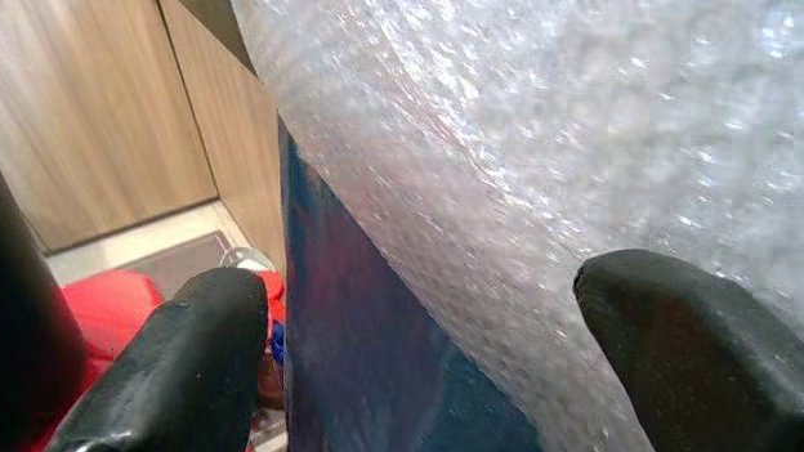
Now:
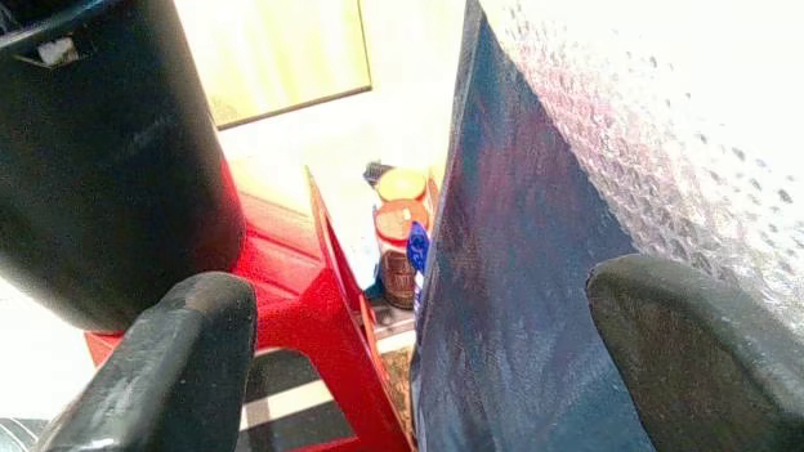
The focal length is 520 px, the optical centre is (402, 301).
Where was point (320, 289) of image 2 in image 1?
hidden
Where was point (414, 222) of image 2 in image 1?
[274, 320]
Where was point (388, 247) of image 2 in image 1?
hidden
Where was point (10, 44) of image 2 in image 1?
out of view
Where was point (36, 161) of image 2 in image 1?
out of view
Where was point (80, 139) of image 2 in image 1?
out of view
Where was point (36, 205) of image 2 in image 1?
out of view
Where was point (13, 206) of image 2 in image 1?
out of view
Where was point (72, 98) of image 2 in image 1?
out of view
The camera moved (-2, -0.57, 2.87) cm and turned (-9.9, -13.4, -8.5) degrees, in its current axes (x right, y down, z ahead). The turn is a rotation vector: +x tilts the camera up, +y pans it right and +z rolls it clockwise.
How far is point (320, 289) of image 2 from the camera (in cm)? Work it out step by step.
Match in image 1: hidden, so can't triangulate
Estimated depth ≈ 48.8 cm
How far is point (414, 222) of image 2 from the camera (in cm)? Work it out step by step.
Match in image 1: (274, 320)
Lens distortion: small
With the camera's turn undone = (274, 320) rotated by (9.9, 13.4, 8.5) degrees = (403, 220)
Parallax in x = 403 − 414 = -11 px
Pixels from centre = 403 − 402 = 1 px
Depth = (focal length × move right − pixels from centre × move ahead) ÷ parallax = (520 × (-2) − 1 × 2.87) ÷ (-11) = (-1040 − 2.87) ÷ (-11) = -1042.87 ÷ (-11) = 94.8 cm
